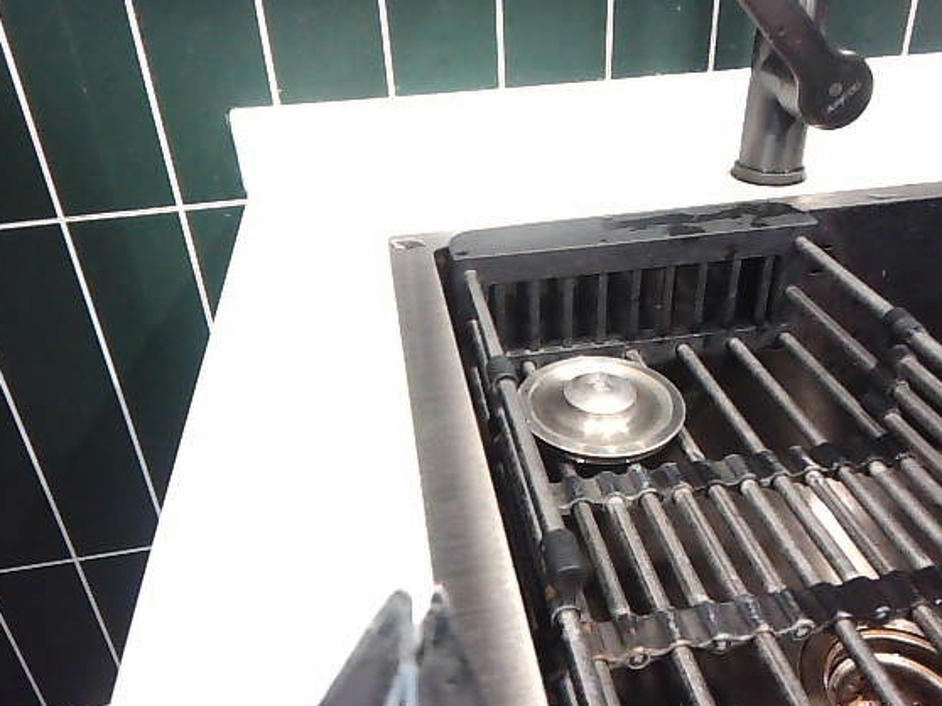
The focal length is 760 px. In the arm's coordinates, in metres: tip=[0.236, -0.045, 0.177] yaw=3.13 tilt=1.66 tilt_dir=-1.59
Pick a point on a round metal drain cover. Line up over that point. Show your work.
Round metal drain cover: at (601, 402)
Where the gripper would land: below the image
Offset right in the image ≈ 0.055 m
Offset up in the image ≈ 0.265 m
Image right, in the arm's axes = (cos(yaw), sin(yaw)) = (cos(3.13), sin(3.13)) = (-1.000, 0.012)
Image up, in the arm's axes = (-sin(yaw), cos(yaw)) = (-0.012, -1.000)
Move = offset right * image right + offset up * image up = 0.055 * (-1.000, 0.012) + 0.265 * (-0.012, -1.000) = (-0.058, -0.264) m
Goal = tip + move = (0.236, -0.045) + (-0.058, -0.264) = (0.178, -0.309) m
Distance to move = sqrt((-0.058)^2 + (-0.264)^2) = 0.270 m
Lined up to begin with (within 0.02 m)? 0.270 >= 0.02, so no
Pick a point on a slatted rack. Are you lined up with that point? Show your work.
Slatted rack: at (748, 478)
Where the gripper would land: below the image
Offset right in the image ≈ 0.118 m
Offset up in the image ≈ 0.226 m
Image right, in the arm's axes = (cos(yaw), sin(yaw)) = (cos(3.13), sin(3.13)) = (-1.000, 0.012)
Image up, in the arm's axes = (-sin(yaw), cos(yaw)) = (-0.012, -1.000)
Move = offset right * image right + offset up * image up = 0.118 * (-1.000, 0.012) + 0.226 * (-0.012, -1.000) = (-0.121, -0.225) m
Goal = tip + move = (0.236, -0.045) + (-0.121, -0.225) = (0.115, -0.270) m
Distance to move = sqrt((-0.121)^2 + (-0.225)^2) = 0.255 m
Lined up (within 0.02 m)? 0.255 >= 0.02, so no
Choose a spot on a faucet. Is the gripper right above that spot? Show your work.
Faucet: at (790, 66)
Where the gripper would land: below the image
Offset right in the image ≈ 0.173 m
Offset up in the image ≈ 0.370 m
Image right, in the arm's axes = (cos(yaw), sin(yaw)) = (cos(3.13), sin(3.13)) = (-1.000, 0.012)
Image up, in the arm's axes = (-sin(yaw), cos(yaw)) = (-0.012, -1.000)
Move = offset right * image right + offset up * image up = 0.173 * (-1.000, 0.012) + 0.370 * (-0.012, -1.000) = (-0.177, -0.368) m
Goal = tip + move = (0.236, -0.045) + (-0.177, -0.368) = (0.059, -0.413) m
Distance to move = sqrt((-0.177)^2 + (-0.368)^2) = 0.408 m
Lined up (within 0.02 m)? 0.408 >= 0.02, so no
